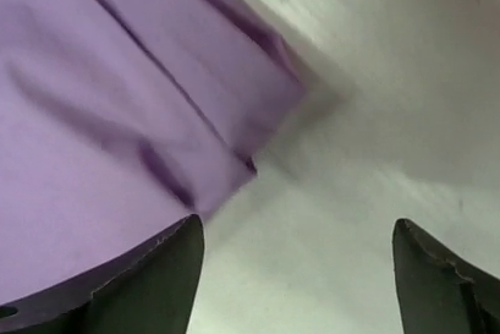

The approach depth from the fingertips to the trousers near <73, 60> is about 6.9 cm.
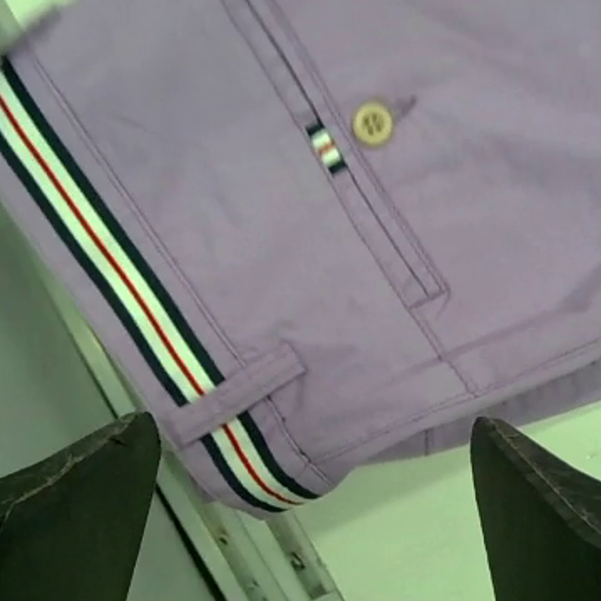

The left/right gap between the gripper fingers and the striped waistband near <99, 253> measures 7.4 cm to the left.
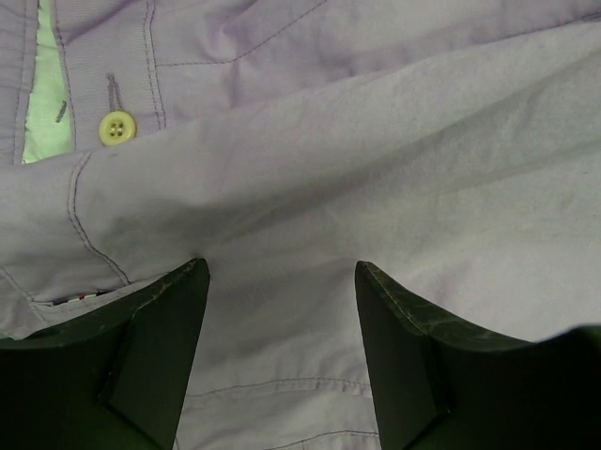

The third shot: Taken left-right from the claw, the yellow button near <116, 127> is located 6.5 cm to the left.
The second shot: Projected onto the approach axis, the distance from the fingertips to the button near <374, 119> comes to 12.1 cm.
